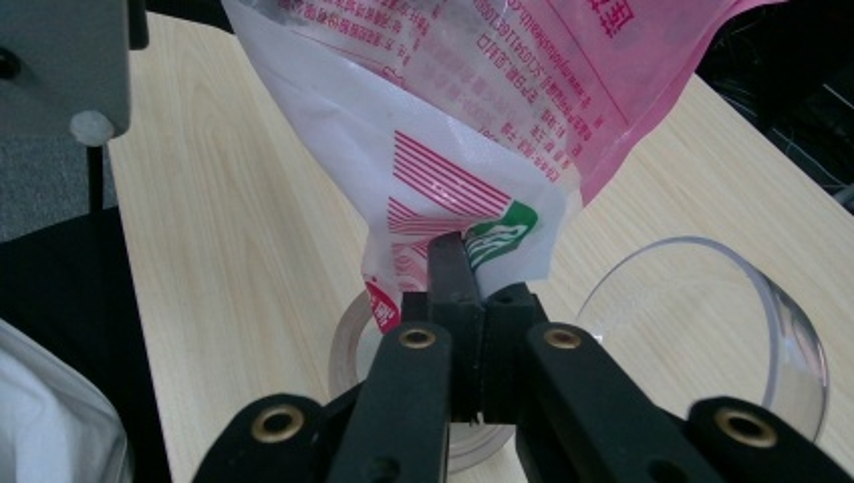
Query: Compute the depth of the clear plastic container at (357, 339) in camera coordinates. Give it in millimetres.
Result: approx. 172 mm
